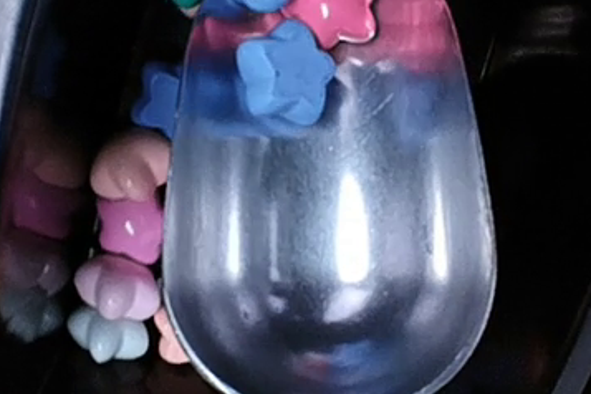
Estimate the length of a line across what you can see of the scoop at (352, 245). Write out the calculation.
Real size: about 5.8 cm
Edge pixels: (164, 245), (494, 245)
Size in pixels = 494 - 164 = 330 px
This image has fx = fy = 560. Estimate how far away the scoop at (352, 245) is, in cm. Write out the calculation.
Depth = focal length * real size / size in pixels = 560 * 5.8 / 330 = 9.8 cm
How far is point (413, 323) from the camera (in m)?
0.092
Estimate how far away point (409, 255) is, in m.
0.098
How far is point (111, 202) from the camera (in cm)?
13.7
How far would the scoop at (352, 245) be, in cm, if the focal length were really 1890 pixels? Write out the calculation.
Depth = focal length * real size / size in pixels = 1890 * 5.8 / 330 = 33.2 cm
